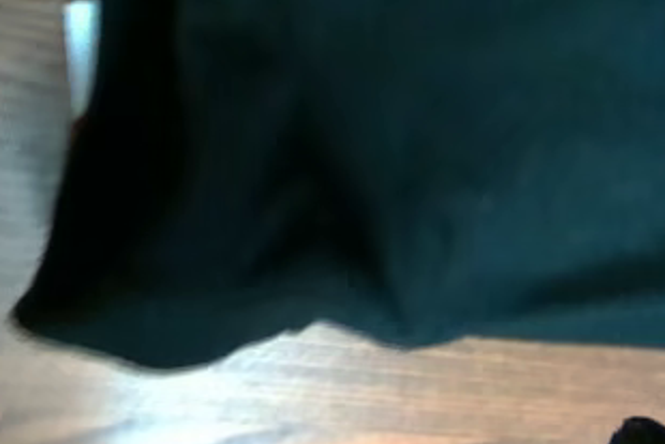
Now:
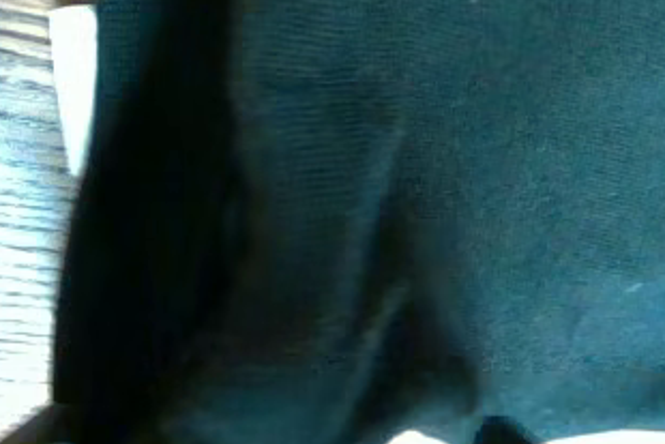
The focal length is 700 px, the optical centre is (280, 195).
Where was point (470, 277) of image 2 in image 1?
[375, 205]
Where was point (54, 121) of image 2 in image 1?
[70, 90]
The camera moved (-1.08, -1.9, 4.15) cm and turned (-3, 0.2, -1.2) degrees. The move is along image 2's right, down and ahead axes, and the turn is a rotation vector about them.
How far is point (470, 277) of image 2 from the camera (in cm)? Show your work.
In image 1: (375, 205)
Lens distortion: small
Corrected for the turn = (375, 205) rotated by (3, -0.2, 1.2) degrees = (373, 170)
Disparity in y = 170 - 277 = -107 px
Pixels from centre = 170 - 195 = -25 px
Depth = (focal length × move down - pixels from centre × move ahead) / disparity = (700 × (-1.9) - (-25) × 4.15) / (-107) = (-1330 - (-103.75)) / (-107) = -1226.25 / (-107) = 11.5 cm
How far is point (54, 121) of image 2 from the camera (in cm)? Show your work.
In image 1: (70, 90)
Lens distortion: small
Corrected for the turn = (70, 90) rotated by (3, -0.2, 1.2) degrees = (68, 48)
Disparity in y = 48 - 121 = -73 px
Pixels from centre = 48 - 195 = -147 px
Depth = (focal length × move down - pixels from centre × move ahead) / disparity = (700 × (-1.9) - (-147) × 4.15) / (-73) = (-1330 - (-610.05)) / (-73) = -719.95 / (-73) = 9.9 cm
